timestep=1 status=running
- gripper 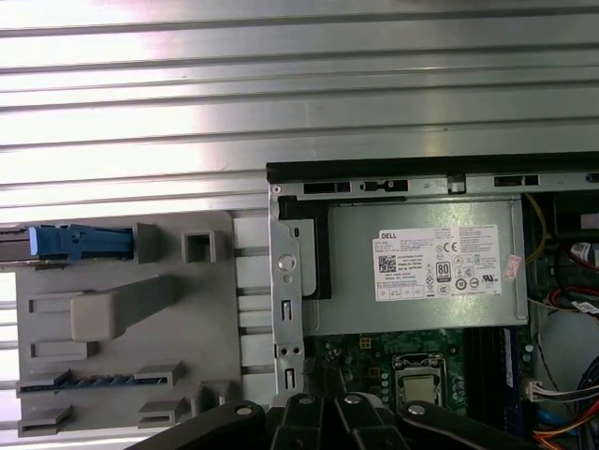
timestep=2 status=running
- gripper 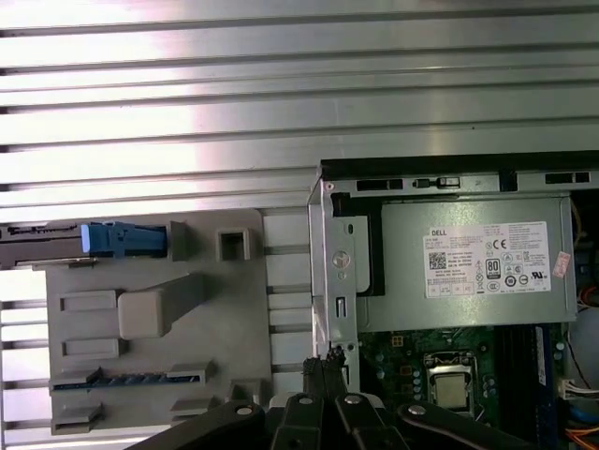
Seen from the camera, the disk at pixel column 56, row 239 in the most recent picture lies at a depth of 220 millimeters.
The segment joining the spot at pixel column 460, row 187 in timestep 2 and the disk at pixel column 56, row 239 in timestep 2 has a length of 241 millimeters.
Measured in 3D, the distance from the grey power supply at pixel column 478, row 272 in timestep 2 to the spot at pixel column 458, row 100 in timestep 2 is 236 millimeters.
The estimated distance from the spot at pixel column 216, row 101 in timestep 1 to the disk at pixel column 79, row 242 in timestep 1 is 200 millimeters.
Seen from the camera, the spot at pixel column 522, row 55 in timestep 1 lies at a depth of 387 millimeters.
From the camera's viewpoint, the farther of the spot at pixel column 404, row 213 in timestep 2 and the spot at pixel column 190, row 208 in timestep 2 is the spot at pixel column 190, row 208 in timestep 2.
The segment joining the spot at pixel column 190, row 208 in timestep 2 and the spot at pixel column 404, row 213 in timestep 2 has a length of 232 millimeters.
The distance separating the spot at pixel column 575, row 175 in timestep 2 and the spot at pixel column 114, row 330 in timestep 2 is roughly 396 millimeters.
